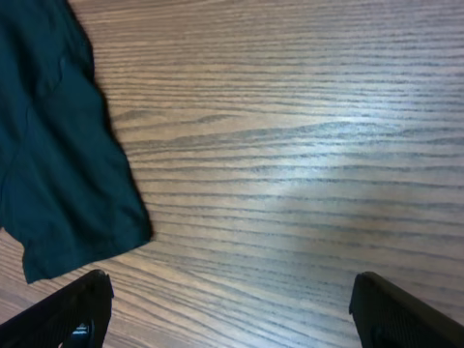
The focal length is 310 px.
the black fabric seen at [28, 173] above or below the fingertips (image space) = above
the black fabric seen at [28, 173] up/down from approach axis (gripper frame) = 5.3 centimetres down
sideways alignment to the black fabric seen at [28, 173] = 19.5 centimetres left
